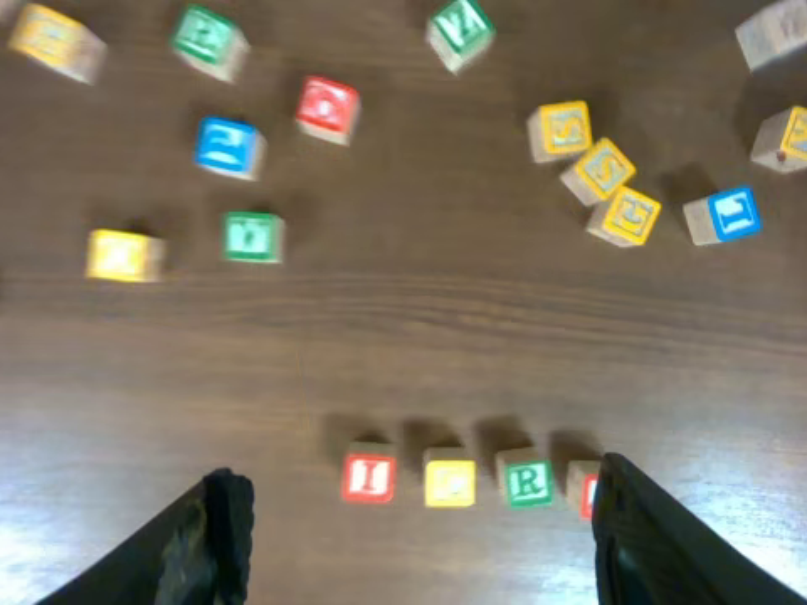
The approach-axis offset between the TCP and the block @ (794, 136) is 0.300 meters.
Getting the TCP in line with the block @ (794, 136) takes 0.259 meters right and 0.014 meters up.
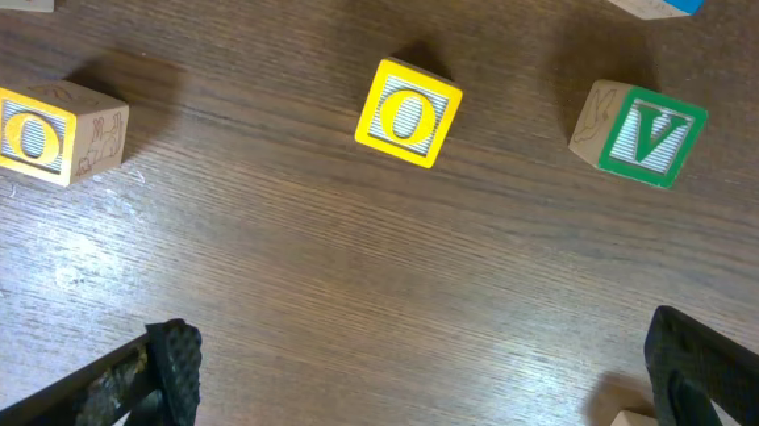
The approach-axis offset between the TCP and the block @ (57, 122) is 0.077 meters.
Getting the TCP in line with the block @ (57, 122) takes 0.127 meters left and 0.027 meters up.
